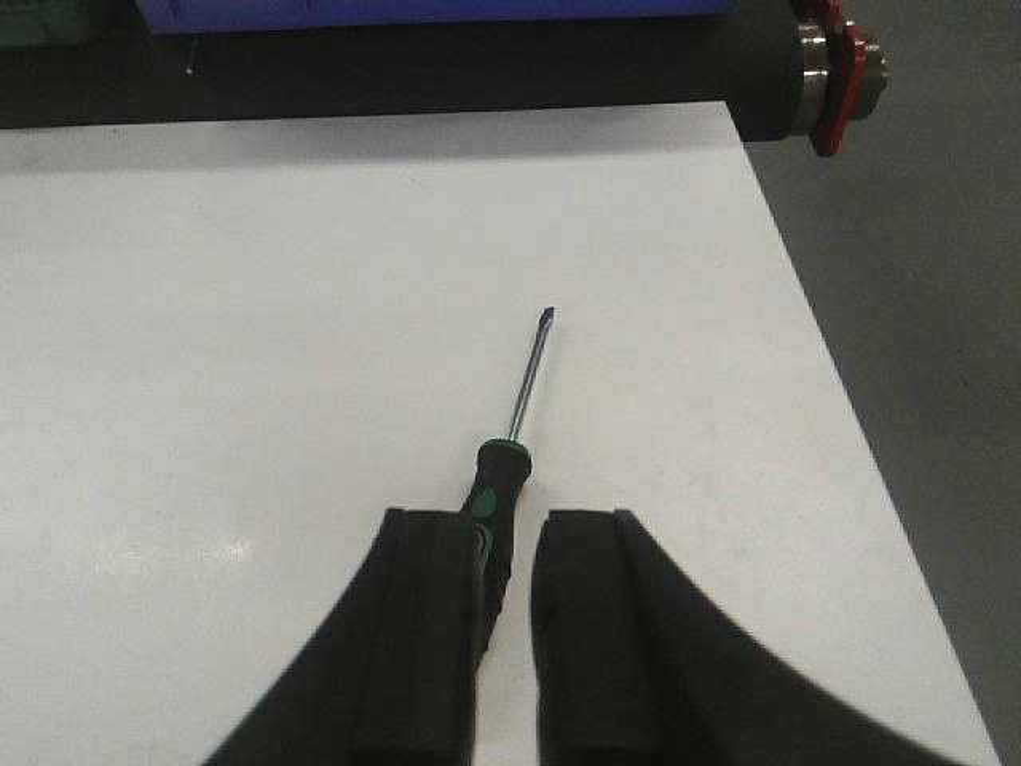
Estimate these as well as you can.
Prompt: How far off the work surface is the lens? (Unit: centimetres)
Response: The camera is at 30.5 centimetres.

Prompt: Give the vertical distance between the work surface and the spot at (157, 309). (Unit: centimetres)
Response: Its height is 0.0 centimetres.

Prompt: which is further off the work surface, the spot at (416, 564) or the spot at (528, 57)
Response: The spot at (416, 564) is higher.

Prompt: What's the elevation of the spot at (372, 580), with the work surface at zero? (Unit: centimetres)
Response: Its height is 21.7 centimetres.

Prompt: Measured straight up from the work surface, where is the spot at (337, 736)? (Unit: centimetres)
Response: Its height is 23.3 centimetres.

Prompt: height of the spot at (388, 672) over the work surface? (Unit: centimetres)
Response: It's 22.6 centimetres up.

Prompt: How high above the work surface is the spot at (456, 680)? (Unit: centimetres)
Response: It's 22.7 centimetres up.

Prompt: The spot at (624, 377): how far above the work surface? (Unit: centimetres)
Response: It's 0.0 centimetres up.

